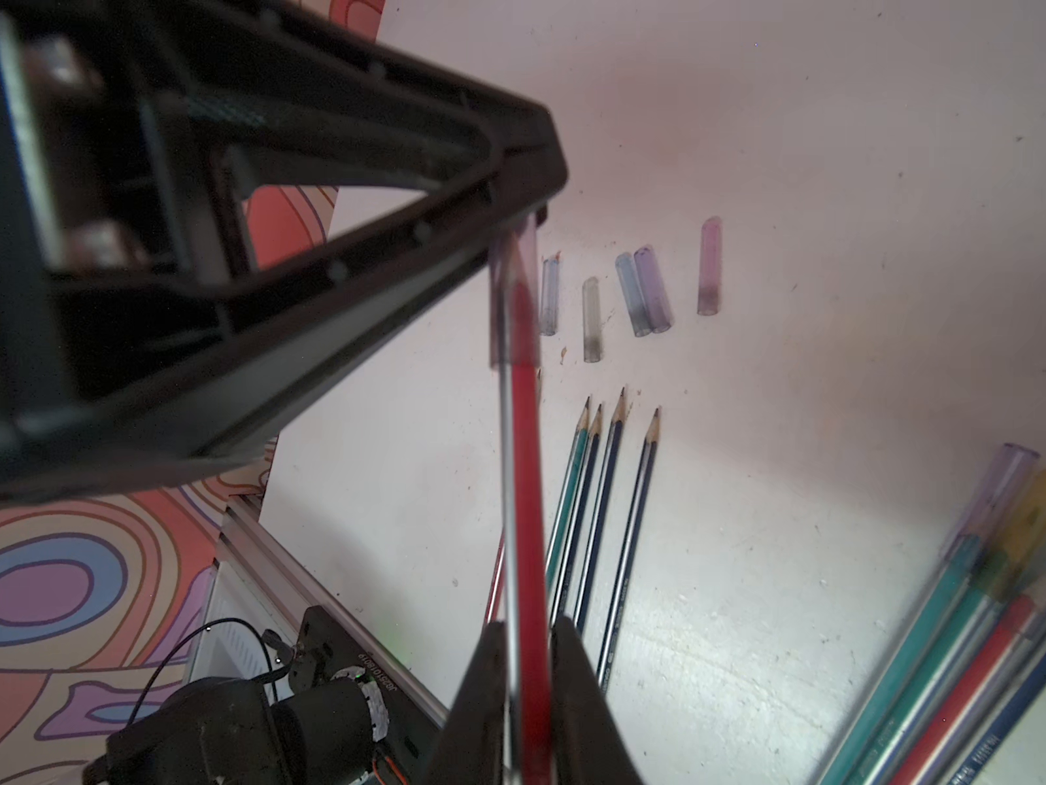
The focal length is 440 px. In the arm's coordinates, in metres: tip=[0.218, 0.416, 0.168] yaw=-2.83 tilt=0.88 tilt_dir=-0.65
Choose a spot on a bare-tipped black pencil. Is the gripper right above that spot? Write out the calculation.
Bare-tipped black pencil: at (654, 429)
Going straight down, the gripper lands at: (535, 642)
Gap right in the picture ≈ -0.026 m, after correcting for the viewing angle (in raw pixels, the point is right of the landing spot)
Gap up in the picture ≈ 0.064 m
Picture right, in the arm's axes = (cos(yaw), sin(yaw)) = (cos(-2.83), sin(-2.83)) = (-0.952, -0.307)
Picture up, in the arm's axes = (-sin(yaw), cos(yaw)) = (0.307, -0.952)
Move = gap right * picture right + gap up * picture up = -0.026 * (-0.952, -0.307) + 0.064 * (0.307, -0.952) = (0.044, -0.053) m
Goal = tip + move = (0.218, 0.416) + (0.044, -0.053) = (0.262, 0.363) m
Length of the move = sqrt(0.044^2 + (-0.053)^2) = 0.069 m
Lined up (within 0.02 m)? 0.069 >= 0.02, so no
